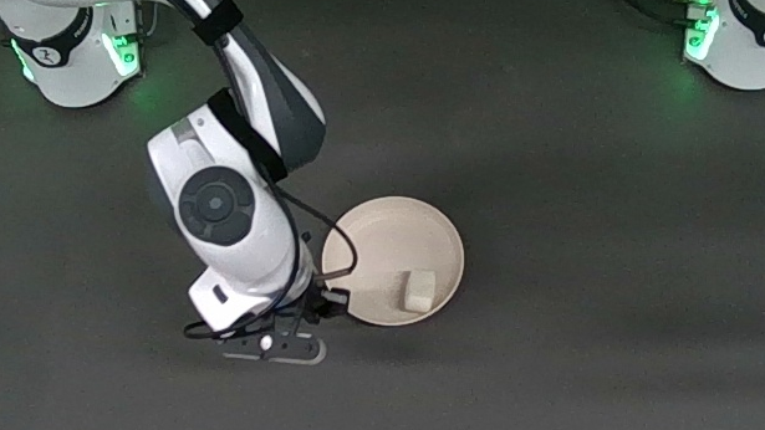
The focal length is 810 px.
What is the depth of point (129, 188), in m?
1.212
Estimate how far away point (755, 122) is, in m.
1.206
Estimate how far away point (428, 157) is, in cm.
120.3
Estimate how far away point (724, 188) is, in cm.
116.8
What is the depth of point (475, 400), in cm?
107.5
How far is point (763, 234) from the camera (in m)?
1.141
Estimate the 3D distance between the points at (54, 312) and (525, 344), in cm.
66.2
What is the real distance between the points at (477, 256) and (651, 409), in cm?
31.4
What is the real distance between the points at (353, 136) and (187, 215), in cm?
57.4
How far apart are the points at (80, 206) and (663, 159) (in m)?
0.865
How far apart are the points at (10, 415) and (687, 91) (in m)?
1.084
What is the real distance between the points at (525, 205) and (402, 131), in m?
0.218
